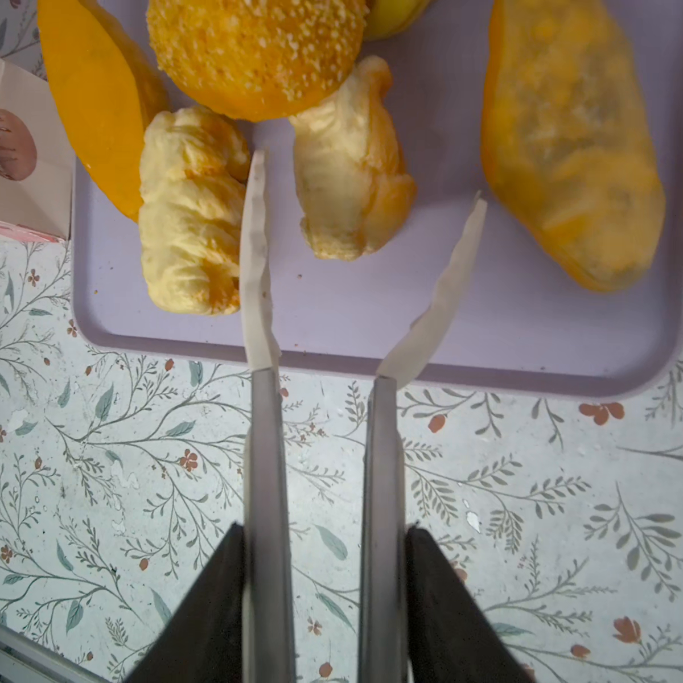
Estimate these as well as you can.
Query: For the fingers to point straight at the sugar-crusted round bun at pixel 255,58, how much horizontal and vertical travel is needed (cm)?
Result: Move 2.4 cm left and 10.8 cm up to align with the sugar-crusted round bun at pixel 255,58.
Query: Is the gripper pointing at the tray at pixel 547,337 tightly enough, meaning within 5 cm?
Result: No.
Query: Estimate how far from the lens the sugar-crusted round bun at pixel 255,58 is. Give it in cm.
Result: Roughly 13.6 cm.
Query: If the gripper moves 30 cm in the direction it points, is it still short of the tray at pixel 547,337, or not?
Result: No.
